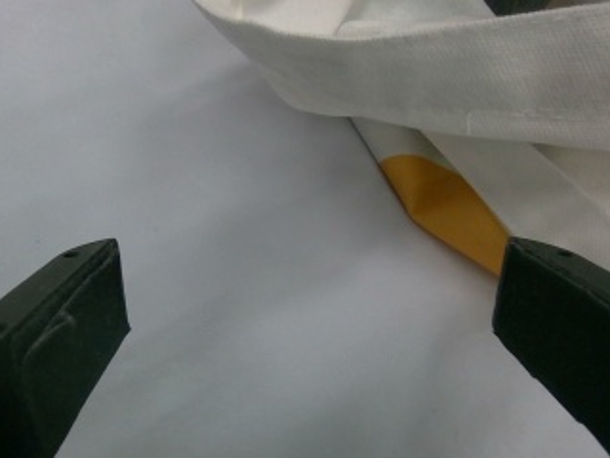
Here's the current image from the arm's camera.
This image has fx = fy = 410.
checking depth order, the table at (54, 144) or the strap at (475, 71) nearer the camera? the strap
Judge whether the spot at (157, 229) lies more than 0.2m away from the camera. no
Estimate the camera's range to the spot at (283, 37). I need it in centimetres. 10.8cm
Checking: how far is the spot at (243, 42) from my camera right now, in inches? 4.7in
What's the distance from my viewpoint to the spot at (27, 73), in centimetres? 16.2cm
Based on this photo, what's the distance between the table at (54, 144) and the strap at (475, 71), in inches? 5.9in
